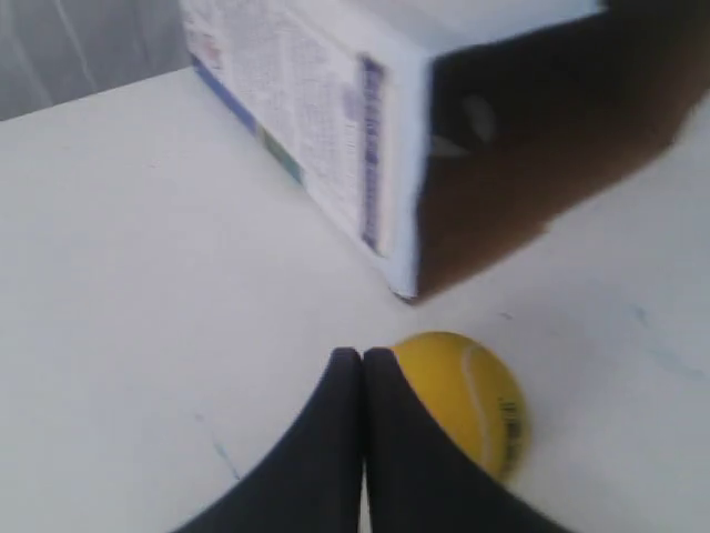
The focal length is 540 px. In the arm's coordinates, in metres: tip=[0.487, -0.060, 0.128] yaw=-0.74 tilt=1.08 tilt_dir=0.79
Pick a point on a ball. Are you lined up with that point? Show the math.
Ball: pixel (466, 403)
Where the gripper would land if lowered vertically: (335, 523)
Gap right in the picture ≈ 0.040 m
Gap up in the picture ≈ 0.024 m
Picture right, in the arm's axes = (cos(yaw), sin(yaw)) = (cos(-0.74), sin(-0.74)) = (0.738, -0.674)
Picture up, in the arm's axes = (-sin(yaw), cos(yaw)) = (0.674, 0.738)
Move = gap right × picture right + gap up × picture up = 0.040 × (0.738, -0.674) + 0.024 × (0.674, 0.738) = (0.046, -0.009) m
Target = tip + move = (0.487, -0.060) + (0.046, -0.009) = (0.533, -0.069) m
Length of the move = √(0.046² + (-0.009)²) = 0.047 m
Lined up (within 0.02 m)? 0.047 ≥ 0.02, so no
